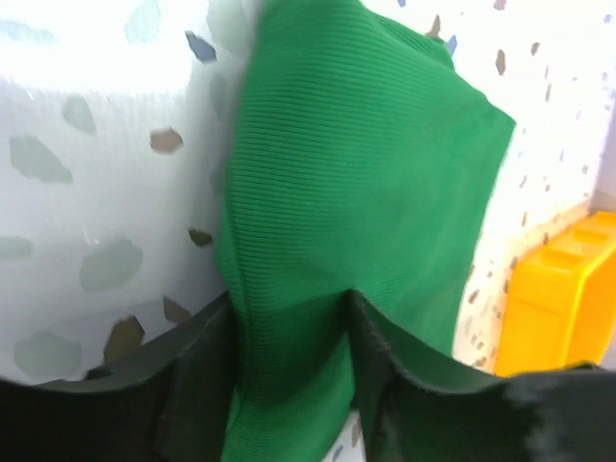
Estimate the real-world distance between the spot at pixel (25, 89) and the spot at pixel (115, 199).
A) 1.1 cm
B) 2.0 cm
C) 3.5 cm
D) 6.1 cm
C
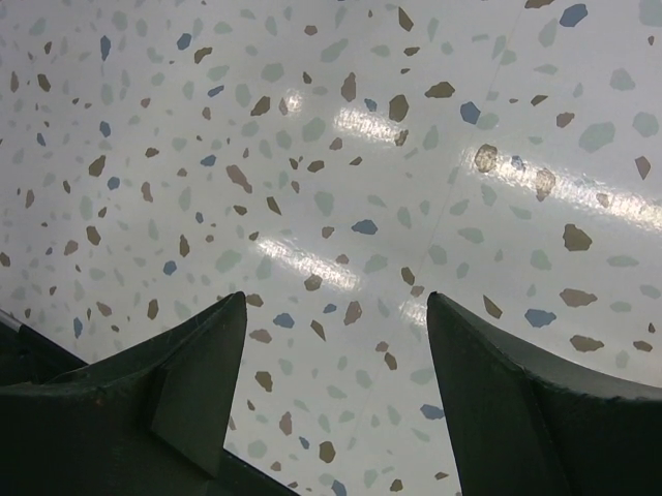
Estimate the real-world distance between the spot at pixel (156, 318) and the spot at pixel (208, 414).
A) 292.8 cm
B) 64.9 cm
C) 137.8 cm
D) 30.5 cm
D
